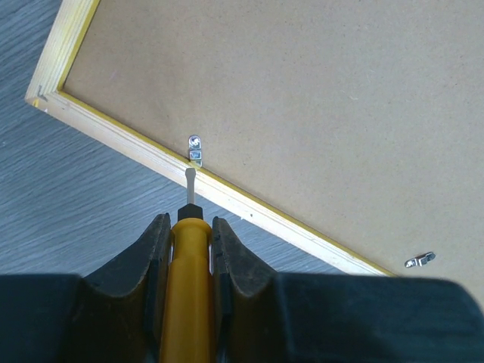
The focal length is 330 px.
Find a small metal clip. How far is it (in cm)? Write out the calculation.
Position in the image: (418, 261)
Endpoints: (405, 266), (434, 255)
Span in the image = √((434 - 405)² + (266 - 255)²) = 31 px
Actual span ≈ 2.4 cm
Distance from the camera = focal length × actual span / span in the image = 330 × 2.4 / 31 = 25.5 cm
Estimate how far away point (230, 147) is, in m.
0.224
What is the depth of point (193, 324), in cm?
8.9
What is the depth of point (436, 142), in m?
0.222
